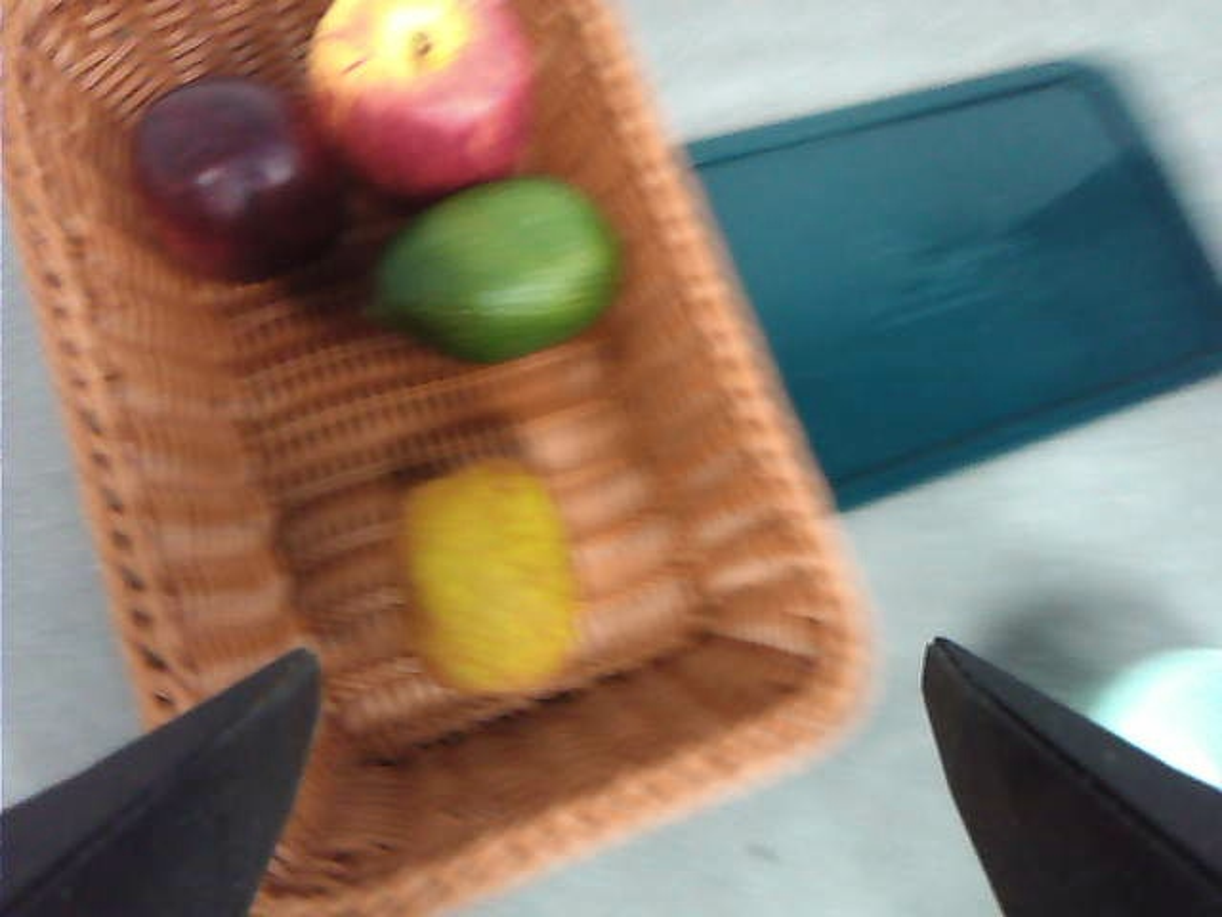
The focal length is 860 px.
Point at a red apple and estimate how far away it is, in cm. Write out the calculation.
Location: (424, 88)
Opposite edges: (314, 98), (531, 98)
Apparent size = 531 − 314 = 217 px
True size ≈ 6.8 cm
Distance from the camera = focal length × true size / apparent size = 860 × 6.8 / 217 = 26.9 cm
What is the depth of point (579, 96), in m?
0.307
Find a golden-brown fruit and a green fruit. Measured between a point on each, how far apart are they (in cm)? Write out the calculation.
Golden-brown fruit: pixel (491, 574), depth ≈ 24.7 cm
Green fruit: pixel (499, 268), depth ≈ 27.1 cm
Offset in the image plane ≈ 9.3 cm
Depth offset = 27.1 − 24.7 = 2.4 cm
Distance = √(offset in the image plane² + depth offset²) = √(9.3² + 2.4²) = 9.6 cm
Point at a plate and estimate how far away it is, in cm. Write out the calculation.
Location: (953, 268)
Opposite edges: (907, 94), (1036, 438)
Apparent size = √((1036 − 907)² + (438 − 94)²) = 367 px
True size ≈ 16.2 cm
Distance from the camera = focal length × true size / apparent size = 860 × 16.2 / 367 = 38.0 cm
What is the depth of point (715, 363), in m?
0.278
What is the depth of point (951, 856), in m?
0.311
